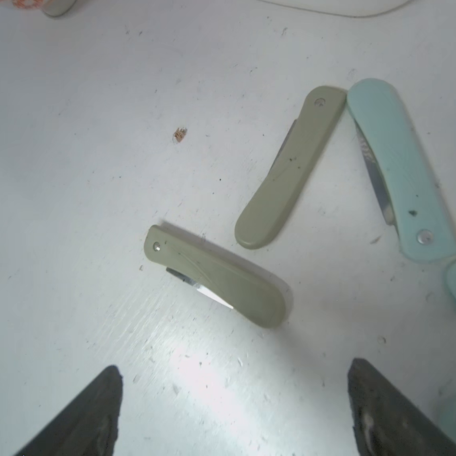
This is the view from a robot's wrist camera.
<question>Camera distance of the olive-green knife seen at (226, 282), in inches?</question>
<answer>6 in</answer>
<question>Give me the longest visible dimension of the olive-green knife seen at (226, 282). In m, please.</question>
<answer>0.10 m</answer>
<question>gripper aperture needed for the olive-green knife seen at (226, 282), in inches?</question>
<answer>1 in</answer>
